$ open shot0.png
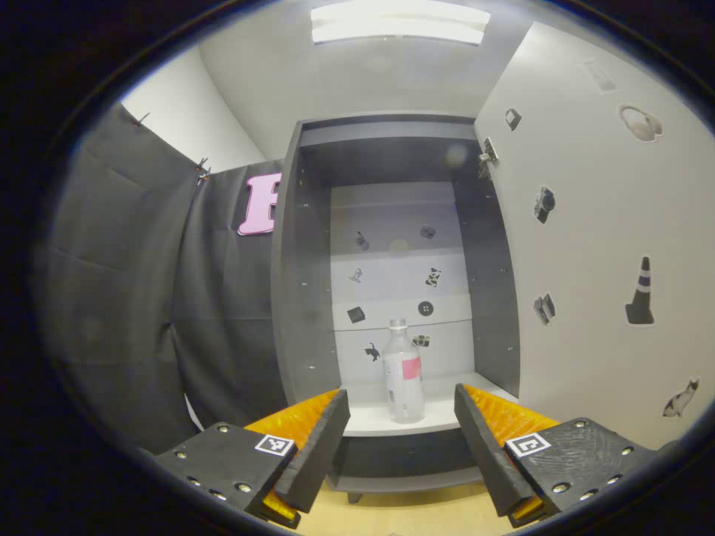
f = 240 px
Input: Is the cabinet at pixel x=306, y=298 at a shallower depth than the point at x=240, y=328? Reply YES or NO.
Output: YES
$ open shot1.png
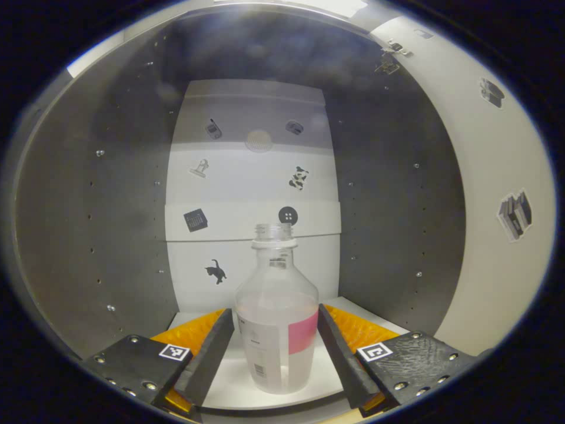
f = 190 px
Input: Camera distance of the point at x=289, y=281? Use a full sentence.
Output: The image puts the point at x=289, y=281 at a depth of 0.113m.
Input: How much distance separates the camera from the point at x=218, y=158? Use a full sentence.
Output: The estimated depth of the point at x=218, y=158 from the camera is 0.359m.
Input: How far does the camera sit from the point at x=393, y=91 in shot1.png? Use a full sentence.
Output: The camera sees the point at x=393, y=91 in shot1.png at a depth of 0.205m.
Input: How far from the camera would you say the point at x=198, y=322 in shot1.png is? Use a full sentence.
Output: The image puts the point at x=198, y=322 in shot1.png at a depth of 0.105m.
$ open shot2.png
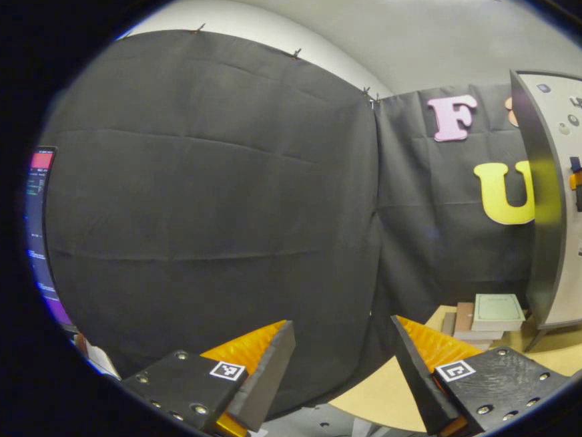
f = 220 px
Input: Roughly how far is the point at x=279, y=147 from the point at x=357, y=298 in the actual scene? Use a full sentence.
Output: The point at x=357, y=298 lies at a distance from the point at x=279, y=147 of about 0.834m.
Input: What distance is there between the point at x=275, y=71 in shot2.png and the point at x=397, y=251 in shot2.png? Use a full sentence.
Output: The point at x=397, y=251 in shot2.png lies at a distance from the point at x=275, y=71 in shot2.png of about 1.143m.
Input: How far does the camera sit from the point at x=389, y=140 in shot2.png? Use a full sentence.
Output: Relative to the camera, the point at x=389, y=140 in shot2.png sits at a depth of 1.040m.
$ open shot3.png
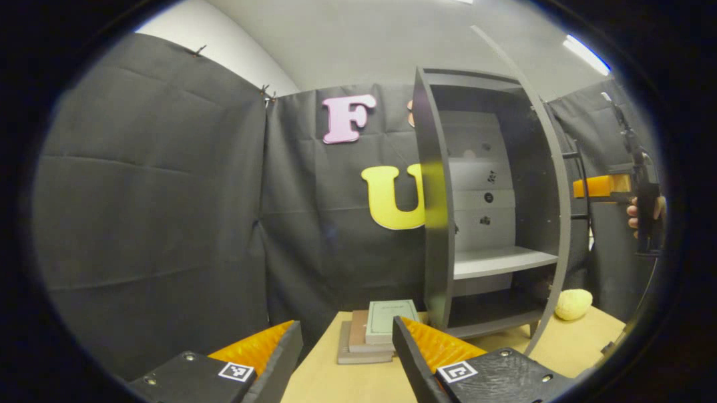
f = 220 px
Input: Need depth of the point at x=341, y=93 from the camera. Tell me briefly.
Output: The point at x=341, y=93 lies at roughly 1.099m from the camera.
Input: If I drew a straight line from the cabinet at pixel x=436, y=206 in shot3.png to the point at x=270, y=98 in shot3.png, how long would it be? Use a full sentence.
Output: The estimated distance from the point at x=270, y=98 in shot3.png to the cabinet at pixel x=436, y=206 in shot3.png is 1.238m.
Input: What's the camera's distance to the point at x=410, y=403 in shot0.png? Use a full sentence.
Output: The point at x=410, y=403 in shot0.png has a depth from the camera of 0.319m.
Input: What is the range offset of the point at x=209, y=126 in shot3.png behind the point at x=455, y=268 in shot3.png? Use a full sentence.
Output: Seen from the camera, the point at x=209, y=126 in shot3.png lies further off than the point at x=455, y=268 in shot3.png by about 0.186m.
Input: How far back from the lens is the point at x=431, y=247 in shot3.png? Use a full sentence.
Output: From the lens, the point at x=431, y=247 in shot3.png is about 0.667m away.
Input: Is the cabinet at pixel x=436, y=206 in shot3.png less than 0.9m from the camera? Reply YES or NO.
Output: YES
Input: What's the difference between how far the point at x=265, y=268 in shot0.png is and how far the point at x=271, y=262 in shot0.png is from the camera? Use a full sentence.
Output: The camera's distance to the point at x=265, y=268 in shot0.png is greater than its distance to the point at x=271, y=262 in shot0.png by 0.528m.
